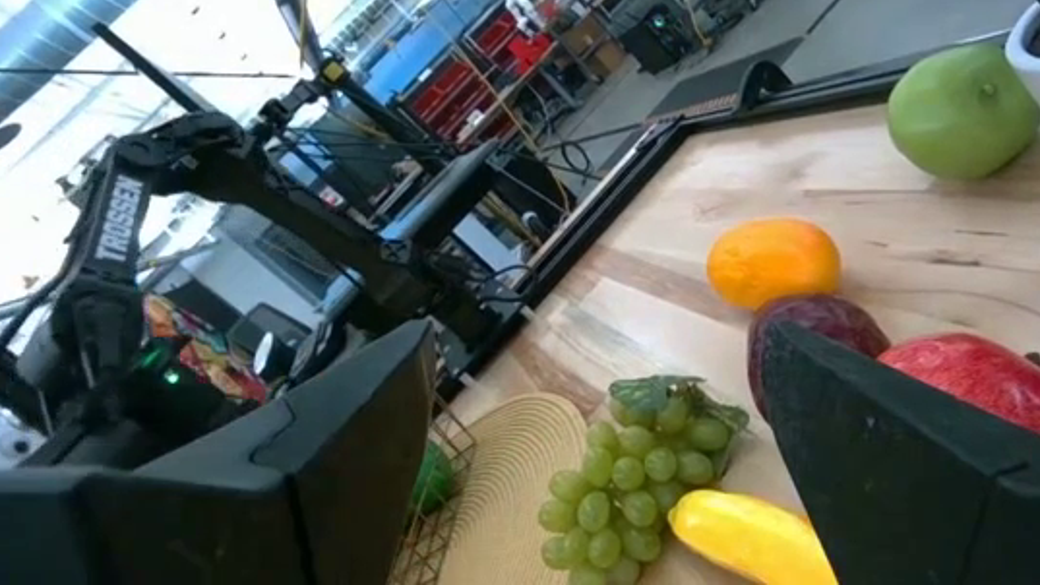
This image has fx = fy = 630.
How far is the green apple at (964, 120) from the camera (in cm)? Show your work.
Real size ≈ 7.2 cm
Edges: (924, 58), (995, 169)
Size in pixels = √((995 − 924)² + (169 − 58)²) = 132 px
Depth = focal length × real size / size in pixels = 630 × 7.2 / 132 = 34.4 cm
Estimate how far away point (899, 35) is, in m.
2.738
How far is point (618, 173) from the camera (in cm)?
86.4
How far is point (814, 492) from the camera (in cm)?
8.9
